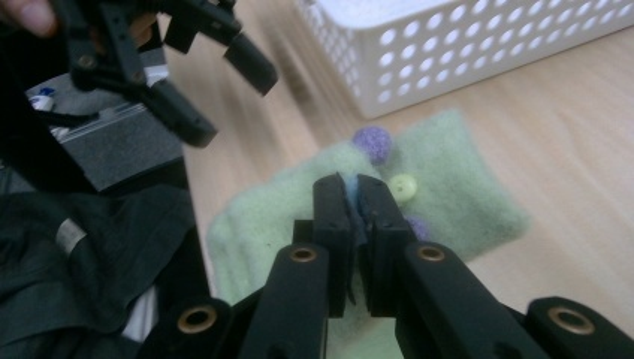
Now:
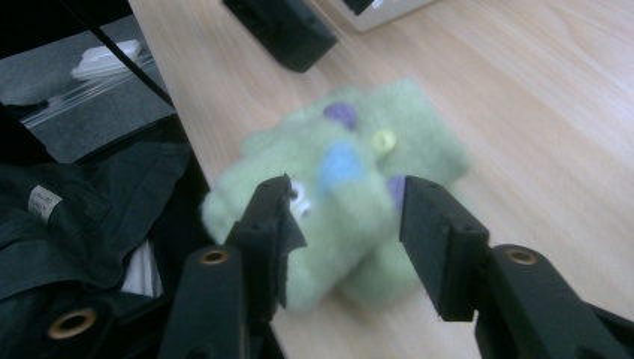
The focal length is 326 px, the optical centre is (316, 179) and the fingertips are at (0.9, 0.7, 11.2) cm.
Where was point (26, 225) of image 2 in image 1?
[48, 263]
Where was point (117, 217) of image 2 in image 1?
[130, 259]
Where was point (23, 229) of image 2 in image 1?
[45, 269]
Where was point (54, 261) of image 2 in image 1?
[65, 305]
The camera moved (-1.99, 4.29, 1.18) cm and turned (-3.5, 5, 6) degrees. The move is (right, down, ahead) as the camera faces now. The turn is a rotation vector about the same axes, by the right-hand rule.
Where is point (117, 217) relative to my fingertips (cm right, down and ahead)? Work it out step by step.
Same point in image 1: (130, 259)
Lens distortion: small
With the camera's turn undone = (130, 259) rotated by (3.5, -5, -6) degrees = (102, 263)
Disparity in y = 263 − 217 = 46 px
Pixels from centre = 263 − 179 = 84 px
Depth = (focal length × move down − pixels from centre × move ahead) / disparity = (326 × 4.29 − 84 × 1.18) / 46 = (1398.54 − 99.12) / 46 = 1299.42 / 46 = 28.2 cm
Right of the camera ≈ -17.3 cm
Down from the camera ≈ 3.4 cm
Offset = (right, down, depth) − fingertips = (-17.3, 3.4, 28.2) − (0.9, 0.7, 11.2) = (-18.2, 2.7, 17.0) cm
Would the fingertips close on that exact spot? no
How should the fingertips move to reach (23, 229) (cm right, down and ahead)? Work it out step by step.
Same point in image 1: (45, 269)
Lens distortion: small
With the camera's turn undone = (45, 269) rotated by (3.5, -5, -6) degrees = (10, 285)
Disparity in y = 285 − 229 = 56 px
Pixels from centre = 285 − 179 = 106 px
Depth = (focal length × move down − pixels from centre × move ahead) / disparity = (326 × 4.29 − 106 × 1.18) / 56 = (1398.54 − 125.08) / 56 = 1273.46 / 56 = 22.7 cm
Right of the camera ≈ -20.6 cm
Down from the camera ≈ 3.6 cm
Offset = (right, down, depth) − fingertips = (-20.6, 3.6, 22.7) − (0.9, 0.7, 11.2) = (-21.5, 2.9, 11.5) cm
Would the fingertips close on that exact spot? no
